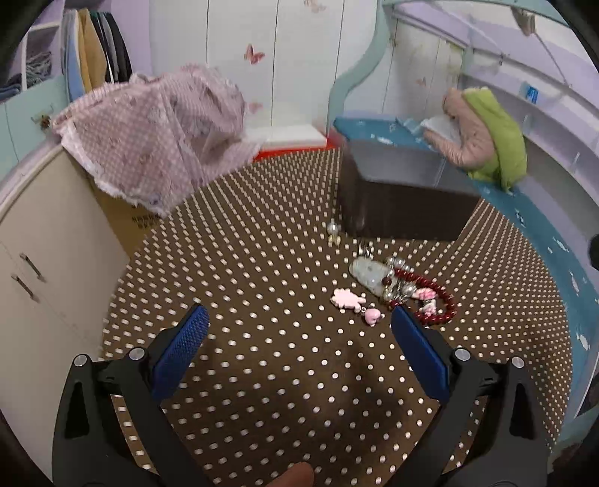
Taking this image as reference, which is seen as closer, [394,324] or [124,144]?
[394,324]

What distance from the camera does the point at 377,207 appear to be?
19.8 cm

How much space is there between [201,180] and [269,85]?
855 mm

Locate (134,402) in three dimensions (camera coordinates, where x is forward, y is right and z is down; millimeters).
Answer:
(39, -46, 45)

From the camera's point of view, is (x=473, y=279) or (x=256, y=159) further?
(x=256, y=159)

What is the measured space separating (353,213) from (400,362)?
13.7cm

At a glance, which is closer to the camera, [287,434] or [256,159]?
[287,434]

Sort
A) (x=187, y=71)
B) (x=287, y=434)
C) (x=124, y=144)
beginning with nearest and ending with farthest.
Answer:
(x=287, y=434) → (x=124, y=144) → (x=187, y=71)

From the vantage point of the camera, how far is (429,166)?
0.211 meters

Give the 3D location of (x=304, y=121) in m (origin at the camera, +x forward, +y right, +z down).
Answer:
(1.381, 0.030, -0.797)

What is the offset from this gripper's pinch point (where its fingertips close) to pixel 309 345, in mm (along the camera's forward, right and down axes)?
(19, 7, 38)

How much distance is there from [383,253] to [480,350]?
0.447ft

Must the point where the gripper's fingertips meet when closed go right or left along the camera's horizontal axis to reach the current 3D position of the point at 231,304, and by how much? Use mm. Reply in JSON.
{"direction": "left", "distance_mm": 52}

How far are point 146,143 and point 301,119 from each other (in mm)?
1069

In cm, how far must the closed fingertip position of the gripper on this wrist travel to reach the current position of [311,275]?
6.3

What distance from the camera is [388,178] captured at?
0.181 m

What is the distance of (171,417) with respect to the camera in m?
0.100

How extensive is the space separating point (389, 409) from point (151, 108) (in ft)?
2.658

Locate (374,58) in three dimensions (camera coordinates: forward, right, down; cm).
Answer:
(108.5, 48.9, -119.3)

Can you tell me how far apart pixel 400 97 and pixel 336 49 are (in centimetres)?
60.5

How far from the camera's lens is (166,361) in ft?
0.212

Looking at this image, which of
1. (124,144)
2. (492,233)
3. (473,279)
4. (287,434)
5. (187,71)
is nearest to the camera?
(287,434)

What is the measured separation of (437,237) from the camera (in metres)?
0.225

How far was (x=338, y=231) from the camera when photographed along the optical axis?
9.09 inches

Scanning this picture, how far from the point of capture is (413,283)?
0.181 meters

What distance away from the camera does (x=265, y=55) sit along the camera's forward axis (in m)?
1.005

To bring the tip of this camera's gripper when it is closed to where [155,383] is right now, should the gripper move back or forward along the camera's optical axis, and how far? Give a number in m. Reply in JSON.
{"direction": "back", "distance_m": 0.076}
